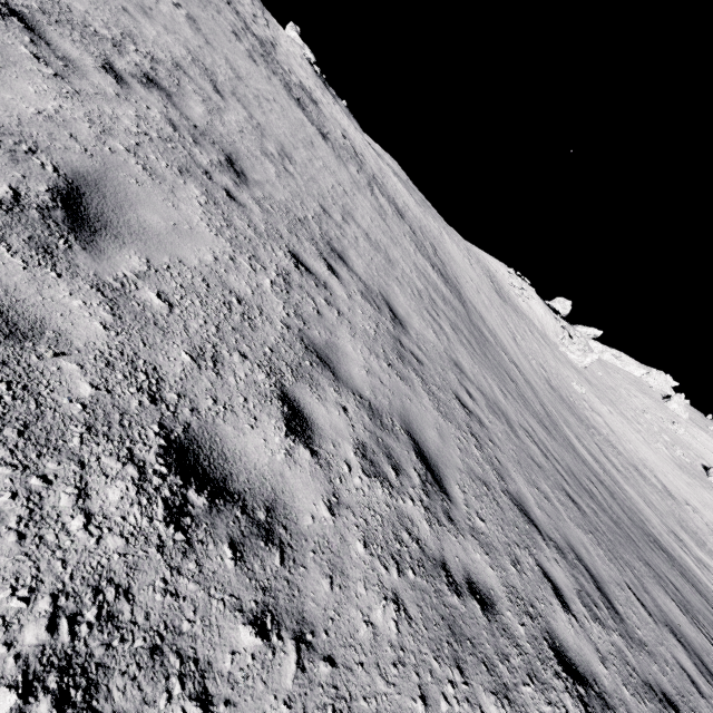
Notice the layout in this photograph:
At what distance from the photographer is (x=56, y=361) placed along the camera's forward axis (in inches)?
75.5

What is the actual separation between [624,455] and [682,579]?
62.9 feet

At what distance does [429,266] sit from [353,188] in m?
4.95

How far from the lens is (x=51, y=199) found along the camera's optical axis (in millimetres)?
2658

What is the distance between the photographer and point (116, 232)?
116 inches

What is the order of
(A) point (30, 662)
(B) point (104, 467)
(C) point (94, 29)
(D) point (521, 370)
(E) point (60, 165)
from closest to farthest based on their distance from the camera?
(A) point (30, 662) < (B) point (104, 467) < (E) point (60, 165) < (C) point (94, 29) < (D) point (521, 370)

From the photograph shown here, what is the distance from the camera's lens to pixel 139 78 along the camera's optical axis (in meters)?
5.73

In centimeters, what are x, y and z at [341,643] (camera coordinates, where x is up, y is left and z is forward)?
(-161, 8, 200)

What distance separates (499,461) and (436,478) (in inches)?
108

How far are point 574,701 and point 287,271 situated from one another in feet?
18.0

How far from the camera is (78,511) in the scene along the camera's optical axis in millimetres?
1551

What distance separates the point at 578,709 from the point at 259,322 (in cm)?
460

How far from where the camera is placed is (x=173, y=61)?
7496mm

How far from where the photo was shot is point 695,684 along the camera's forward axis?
592 cm

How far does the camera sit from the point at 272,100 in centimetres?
1245

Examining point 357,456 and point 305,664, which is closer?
point 305,664

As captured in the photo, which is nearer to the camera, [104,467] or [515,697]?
[104,467]

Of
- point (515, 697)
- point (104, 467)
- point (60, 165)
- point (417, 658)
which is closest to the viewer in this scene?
point (104, 467)

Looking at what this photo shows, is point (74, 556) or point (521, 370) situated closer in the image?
point (74, 556)

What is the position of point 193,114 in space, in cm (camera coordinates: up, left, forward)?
(442, 297, 650)

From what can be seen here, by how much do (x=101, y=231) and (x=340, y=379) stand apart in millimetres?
2533

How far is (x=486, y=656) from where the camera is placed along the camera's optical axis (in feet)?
9.11

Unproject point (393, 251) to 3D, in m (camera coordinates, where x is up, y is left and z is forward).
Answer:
(3.72, -1.32, 12.59)
